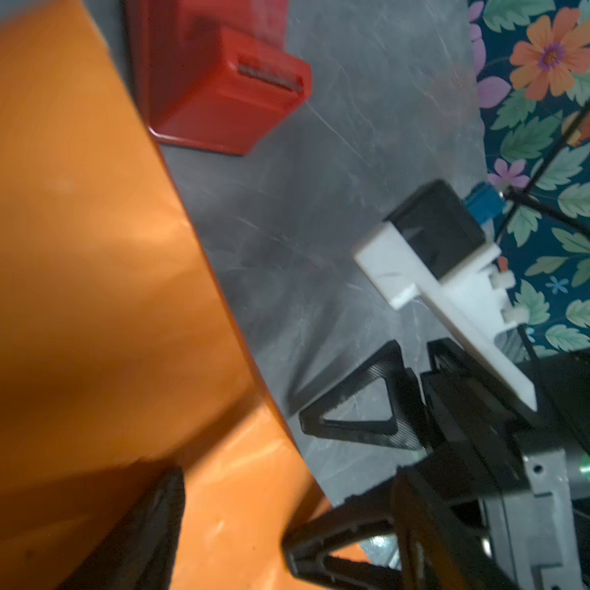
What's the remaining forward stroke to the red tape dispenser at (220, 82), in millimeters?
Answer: 75mm
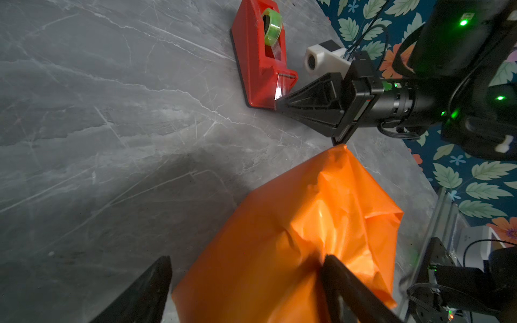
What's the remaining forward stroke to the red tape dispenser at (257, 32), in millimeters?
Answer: 239mm
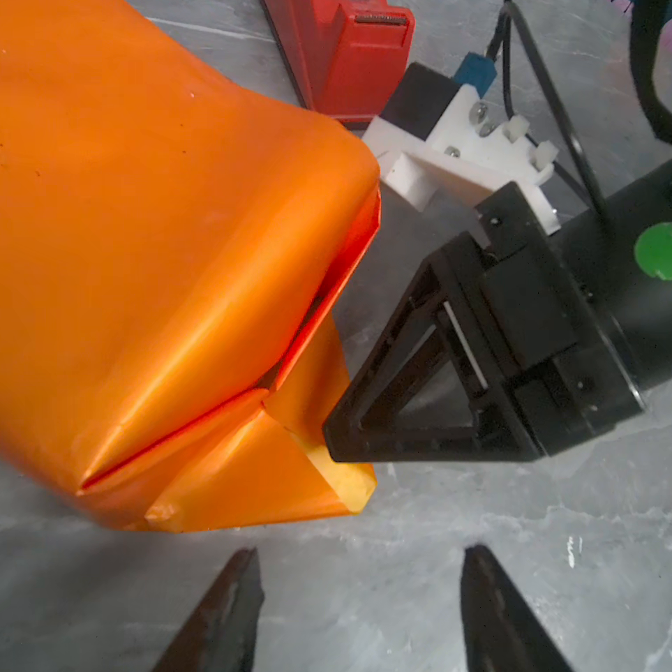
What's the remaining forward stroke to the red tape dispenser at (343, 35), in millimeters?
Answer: 223mm
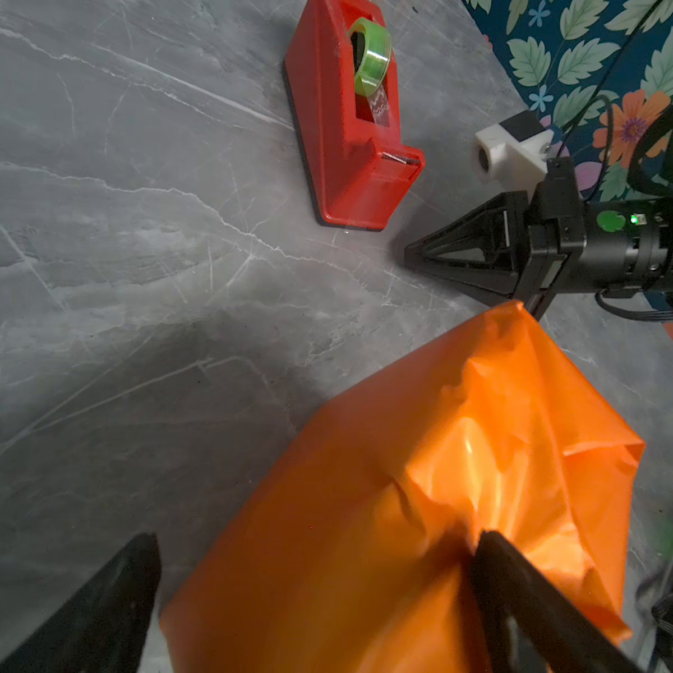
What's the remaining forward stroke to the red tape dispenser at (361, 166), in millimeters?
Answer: 201mm
